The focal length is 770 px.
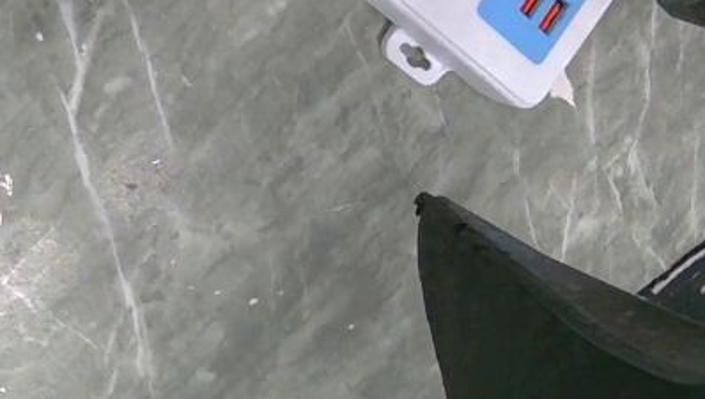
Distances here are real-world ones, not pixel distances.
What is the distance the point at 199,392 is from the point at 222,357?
1.7cm

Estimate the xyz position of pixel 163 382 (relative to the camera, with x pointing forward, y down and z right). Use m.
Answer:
(0.288, 0.068, -0.071)

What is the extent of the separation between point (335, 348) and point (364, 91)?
10.5 cm

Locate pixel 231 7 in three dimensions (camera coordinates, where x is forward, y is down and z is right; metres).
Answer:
(0.249, -0.064, -0.041)

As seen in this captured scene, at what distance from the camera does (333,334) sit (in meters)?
0.314

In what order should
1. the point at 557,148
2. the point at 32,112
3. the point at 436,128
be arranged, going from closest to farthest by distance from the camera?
the point at 32,112
the point at 436,128
the point at 557,148

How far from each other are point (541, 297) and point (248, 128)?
18.1 cm

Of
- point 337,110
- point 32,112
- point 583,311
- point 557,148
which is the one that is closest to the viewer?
point 583,311

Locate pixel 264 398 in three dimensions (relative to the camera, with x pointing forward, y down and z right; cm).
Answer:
(31.0, 7.8, -3.6)

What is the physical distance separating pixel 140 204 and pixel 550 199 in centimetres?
17.2

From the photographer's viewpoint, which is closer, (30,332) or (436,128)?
(30,332)

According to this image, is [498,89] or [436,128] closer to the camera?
[498,89]

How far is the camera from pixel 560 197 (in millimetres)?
338

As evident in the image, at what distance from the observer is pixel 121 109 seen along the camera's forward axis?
245 millimetres

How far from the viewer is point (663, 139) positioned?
35.1 centimetres

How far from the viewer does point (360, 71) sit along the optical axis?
0.278 m

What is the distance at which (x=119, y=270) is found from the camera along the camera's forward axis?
0.265 metres

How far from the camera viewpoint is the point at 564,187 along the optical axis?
33.7 cm

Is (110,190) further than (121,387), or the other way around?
(121,387)

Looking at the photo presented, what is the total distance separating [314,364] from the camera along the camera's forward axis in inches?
12.39

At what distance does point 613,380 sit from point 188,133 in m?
0.198

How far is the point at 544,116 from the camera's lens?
32.0cm

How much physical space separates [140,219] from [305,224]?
63mm
